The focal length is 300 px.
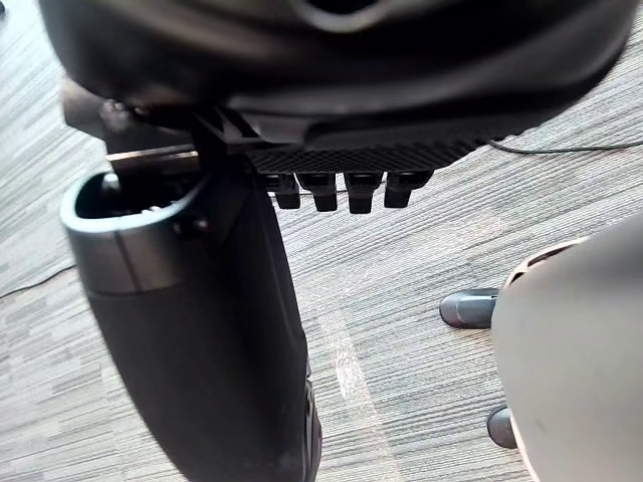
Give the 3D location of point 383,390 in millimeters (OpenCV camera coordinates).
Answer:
(105, 268, 565)

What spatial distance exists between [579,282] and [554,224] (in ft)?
1.500

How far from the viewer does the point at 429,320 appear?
0.550 metres

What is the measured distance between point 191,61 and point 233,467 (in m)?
0.077

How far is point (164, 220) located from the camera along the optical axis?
0.044 metres

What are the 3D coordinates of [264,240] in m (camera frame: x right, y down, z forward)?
(-0.014, -0.001, 0.067)

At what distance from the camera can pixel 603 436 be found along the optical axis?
0.109 meters

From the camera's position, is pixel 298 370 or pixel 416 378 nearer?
pixel 298 370

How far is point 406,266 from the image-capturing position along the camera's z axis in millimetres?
573

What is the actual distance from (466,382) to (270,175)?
1.871ft

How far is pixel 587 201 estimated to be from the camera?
48.9 cm

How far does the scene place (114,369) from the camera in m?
0.797

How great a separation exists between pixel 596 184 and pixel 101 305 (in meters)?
0.656

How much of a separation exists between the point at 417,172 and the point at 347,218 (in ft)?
1.718

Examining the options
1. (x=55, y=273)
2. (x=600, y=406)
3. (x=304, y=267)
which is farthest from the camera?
(x=55, y=273)

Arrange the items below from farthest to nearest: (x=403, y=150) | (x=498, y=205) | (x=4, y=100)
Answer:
1. (x=4, y=100)
2. (x=498, y=205)
3. (x=403, y=150)

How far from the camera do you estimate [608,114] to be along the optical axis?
1.615 ft

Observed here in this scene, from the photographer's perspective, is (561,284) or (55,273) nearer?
(561,284)

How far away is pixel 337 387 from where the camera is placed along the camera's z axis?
595 mm

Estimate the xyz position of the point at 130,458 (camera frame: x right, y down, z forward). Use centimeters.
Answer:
(-49.2, 53.2, 75.4)

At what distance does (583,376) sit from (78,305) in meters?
1.102

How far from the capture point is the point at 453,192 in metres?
0.558

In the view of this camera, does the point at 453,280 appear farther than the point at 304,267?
No
